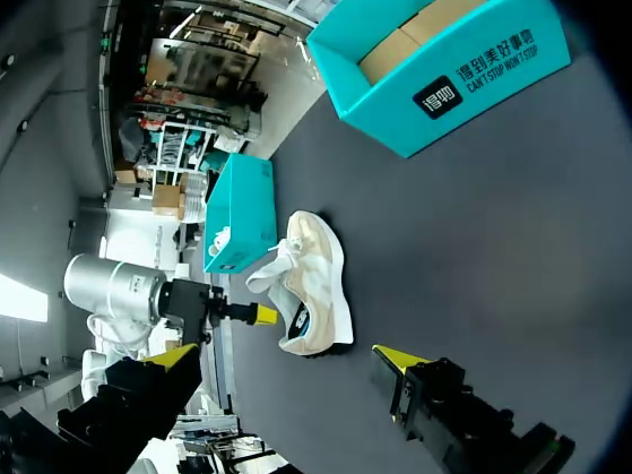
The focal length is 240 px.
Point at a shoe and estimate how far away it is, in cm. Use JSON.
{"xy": [301, 281], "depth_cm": 39.0}
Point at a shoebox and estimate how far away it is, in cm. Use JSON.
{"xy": [241, 204], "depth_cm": 63.6}
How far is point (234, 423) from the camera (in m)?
1.964
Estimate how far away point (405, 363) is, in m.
0.080
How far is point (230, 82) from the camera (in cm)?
359.5
